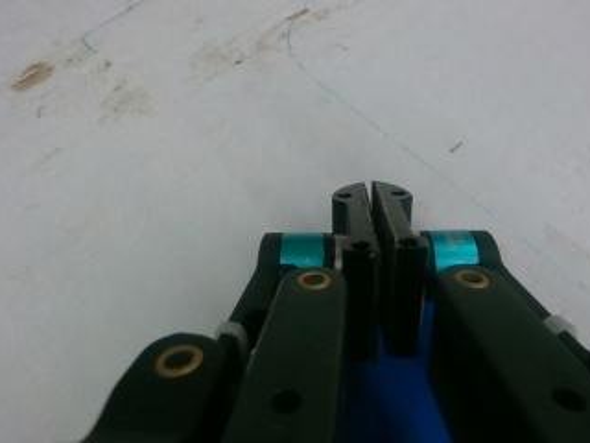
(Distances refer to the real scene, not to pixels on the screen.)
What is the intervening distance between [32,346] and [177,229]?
0.049 m

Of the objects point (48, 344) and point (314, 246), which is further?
point (48, 344)

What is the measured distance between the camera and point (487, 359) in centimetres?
5.4

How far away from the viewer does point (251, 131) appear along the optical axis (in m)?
0.139

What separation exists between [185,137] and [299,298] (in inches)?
3.59

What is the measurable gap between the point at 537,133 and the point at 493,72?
1.15 inches

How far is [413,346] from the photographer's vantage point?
8.4 cm

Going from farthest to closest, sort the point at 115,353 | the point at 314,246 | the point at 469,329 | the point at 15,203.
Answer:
the point at 15,203
the point at 115,353
the point at 314,246
the point at 469,329

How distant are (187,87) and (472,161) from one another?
10.5 centimetres

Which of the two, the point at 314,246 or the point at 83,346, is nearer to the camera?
the point at 314,246

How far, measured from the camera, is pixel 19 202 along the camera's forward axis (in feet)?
0.447

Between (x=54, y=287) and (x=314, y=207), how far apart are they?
0.079 meters

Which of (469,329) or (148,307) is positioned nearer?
(469,329)

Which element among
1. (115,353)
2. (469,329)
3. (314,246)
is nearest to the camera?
(469,329)

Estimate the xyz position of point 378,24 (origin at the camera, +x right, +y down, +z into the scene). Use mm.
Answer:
(33, -78, 156)

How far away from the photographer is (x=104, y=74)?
158 millimetres

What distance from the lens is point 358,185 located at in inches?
4.79

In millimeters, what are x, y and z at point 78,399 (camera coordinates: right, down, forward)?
(-55, 45, 106)

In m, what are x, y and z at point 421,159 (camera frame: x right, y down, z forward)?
(0.041, -0.020, 0.126)

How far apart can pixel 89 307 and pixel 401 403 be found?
8.8 centimetres

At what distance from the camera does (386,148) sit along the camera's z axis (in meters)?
0.130

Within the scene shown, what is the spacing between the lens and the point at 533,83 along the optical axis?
0.135 metres

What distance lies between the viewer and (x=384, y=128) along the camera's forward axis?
0.437 ft
